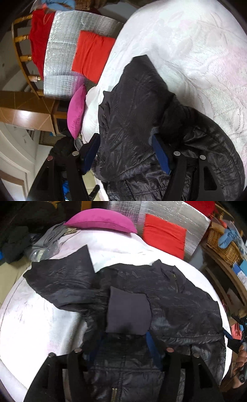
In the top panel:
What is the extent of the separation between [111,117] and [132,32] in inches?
13.44

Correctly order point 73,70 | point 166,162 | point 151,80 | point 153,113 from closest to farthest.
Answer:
point 166,162 → point 153,113 → point 151,80 → point 73,70

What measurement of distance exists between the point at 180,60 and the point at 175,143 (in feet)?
0.45

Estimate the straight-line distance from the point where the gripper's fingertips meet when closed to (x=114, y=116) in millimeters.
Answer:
151

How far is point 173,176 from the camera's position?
1.83 inches

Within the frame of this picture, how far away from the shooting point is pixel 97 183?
548mm

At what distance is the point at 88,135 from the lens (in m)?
0.73

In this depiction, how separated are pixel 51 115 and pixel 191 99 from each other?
1.14 m

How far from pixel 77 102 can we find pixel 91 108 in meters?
0.15

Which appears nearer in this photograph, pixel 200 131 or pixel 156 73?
pixel 200 131

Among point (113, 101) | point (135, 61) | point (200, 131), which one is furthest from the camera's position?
point (113, 101)

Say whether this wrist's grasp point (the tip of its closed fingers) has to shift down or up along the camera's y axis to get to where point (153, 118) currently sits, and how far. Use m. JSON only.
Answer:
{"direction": "up", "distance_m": 0.024}

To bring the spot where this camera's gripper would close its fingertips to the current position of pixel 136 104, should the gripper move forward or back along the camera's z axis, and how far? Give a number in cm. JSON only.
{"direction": "forward", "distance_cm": 4.0}

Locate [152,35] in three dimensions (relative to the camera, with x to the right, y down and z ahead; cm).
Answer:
(7.3, -19.8, 19.3)

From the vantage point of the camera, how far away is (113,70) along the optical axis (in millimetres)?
399

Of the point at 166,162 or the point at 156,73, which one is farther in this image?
the point at 156,73

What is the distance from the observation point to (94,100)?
23.63 inches

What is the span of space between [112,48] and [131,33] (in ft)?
0.77

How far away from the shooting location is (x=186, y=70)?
12.4cm

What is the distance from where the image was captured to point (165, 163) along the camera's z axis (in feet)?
0.22

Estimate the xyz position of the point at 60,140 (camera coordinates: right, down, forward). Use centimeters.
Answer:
(-68.4, 32.8, 78.4)

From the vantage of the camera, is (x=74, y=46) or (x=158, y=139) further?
(x=74, y=46)

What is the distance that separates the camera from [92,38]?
1.779 ft

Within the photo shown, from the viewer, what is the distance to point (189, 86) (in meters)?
0.12

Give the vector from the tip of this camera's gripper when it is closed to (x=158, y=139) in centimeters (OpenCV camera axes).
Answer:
(3.5, -0.3, -3.4)

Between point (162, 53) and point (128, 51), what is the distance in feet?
0.58

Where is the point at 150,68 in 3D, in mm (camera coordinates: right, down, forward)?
(47, -76, 159)
